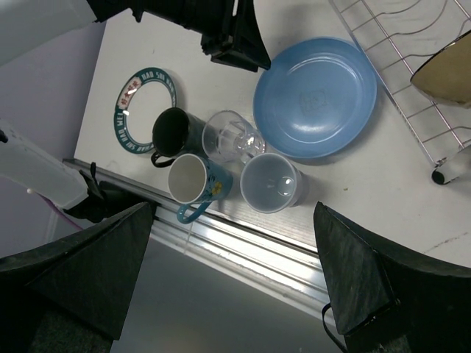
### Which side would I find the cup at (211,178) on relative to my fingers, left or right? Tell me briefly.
The cup at (211,178)? left.

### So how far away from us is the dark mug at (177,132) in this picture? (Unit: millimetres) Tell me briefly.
Looks like 558 mm.

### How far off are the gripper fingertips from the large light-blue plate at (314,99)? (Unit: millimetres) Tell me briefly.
Approximately 382 mm.

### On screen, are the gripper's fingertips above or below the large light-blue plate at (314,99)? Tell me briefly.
The gripper's fingertips appear below the large light-blue plate at (314,99) in the image.

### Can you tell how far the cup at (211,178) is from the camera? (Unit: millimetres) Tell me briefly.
About 457 mm from the camera.

